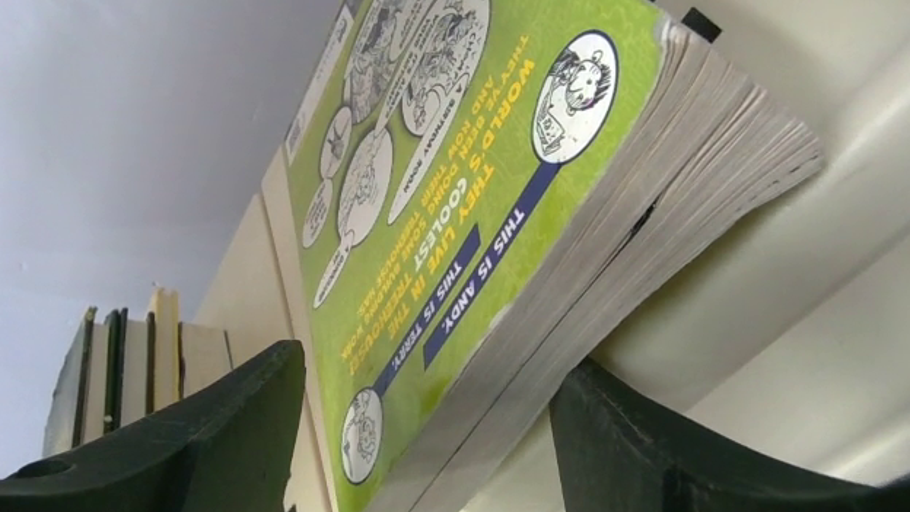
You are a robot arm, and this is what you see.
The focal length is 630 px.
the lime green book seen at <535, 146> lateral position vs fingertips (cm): right: 2.1
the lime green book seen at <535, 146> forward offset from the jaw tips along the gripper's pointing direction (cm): 0.8
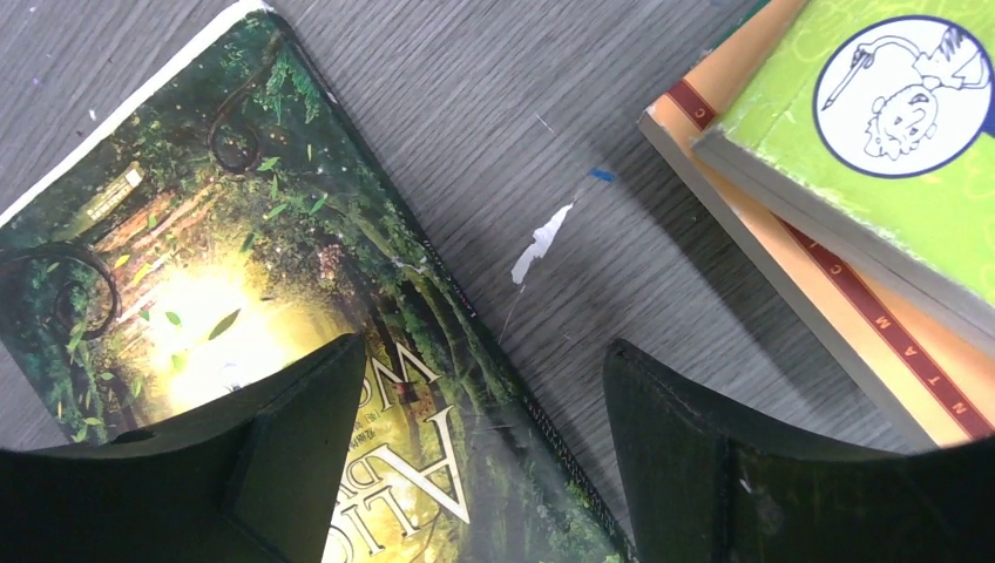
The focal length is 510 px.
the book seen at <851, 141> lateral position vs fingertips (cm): right: 5.8
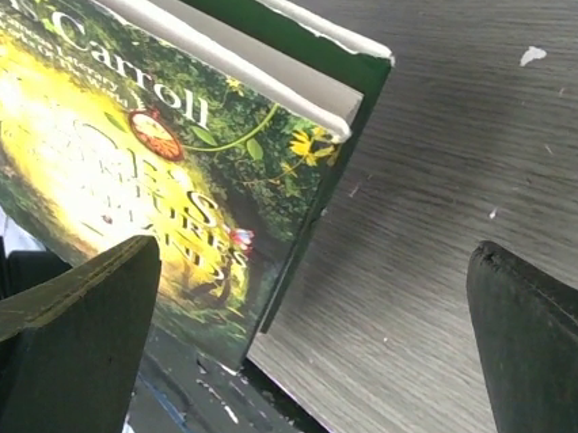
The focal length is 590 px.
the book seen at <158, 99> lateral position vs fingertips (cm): left: 3.5
